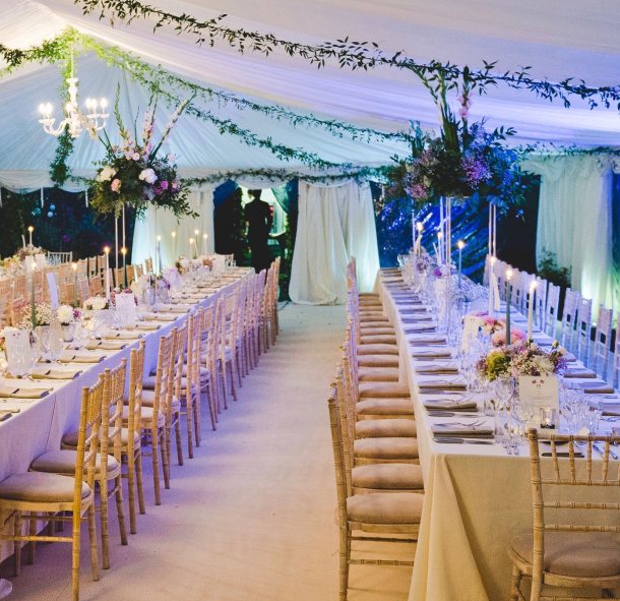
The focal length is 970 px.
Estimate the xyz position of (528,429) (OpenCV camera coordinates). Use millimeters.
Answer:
(873, 516, 3871)

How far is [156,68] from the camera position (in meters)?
11.6

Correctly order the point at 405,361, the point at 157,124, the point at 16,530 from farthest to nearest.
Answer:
the point at 157,124, the point at 405,361, the point at 16,530

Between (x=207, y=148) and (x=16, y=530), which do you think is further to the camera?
(x=207, y=148)

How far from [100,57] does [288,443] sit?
6472 mm

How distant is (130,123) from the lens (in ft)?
49.9

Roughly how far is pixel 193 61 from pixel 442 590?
611cm

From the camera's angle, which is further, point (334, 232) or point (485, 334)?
point (334, 232)

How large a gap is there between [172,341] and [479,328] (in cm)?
199

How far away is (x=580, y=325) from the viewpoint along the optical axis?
317 inches

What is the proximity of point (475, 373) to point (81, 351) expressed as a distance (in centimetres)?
298

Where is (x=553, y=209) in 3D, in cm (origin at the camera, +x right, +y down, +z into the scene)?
(395, -147, 1559)

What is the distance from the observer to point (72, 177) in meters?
17.8

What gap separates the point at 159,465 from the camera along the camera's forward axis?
21.7 feet

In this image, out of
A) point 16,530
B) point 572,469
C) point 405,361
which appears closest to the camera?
point 572,469

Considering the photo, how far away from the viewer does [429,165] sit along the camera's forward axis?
7.10m

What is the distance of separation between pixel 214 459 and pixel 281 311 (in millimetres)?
9500

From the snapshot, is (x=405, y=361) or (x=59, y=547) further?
(x=405, y=361)

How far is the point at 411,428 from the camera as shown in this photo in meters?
5.71

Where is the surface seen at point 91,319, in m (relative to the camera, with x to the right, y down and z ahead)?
(-1.69, 0.15, 7.51)

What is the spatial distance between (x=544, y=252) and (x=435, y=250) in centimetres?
193

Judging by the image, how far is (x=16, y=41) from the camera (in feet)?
35.1

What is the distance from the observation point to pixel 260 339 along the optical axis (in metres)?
11.8
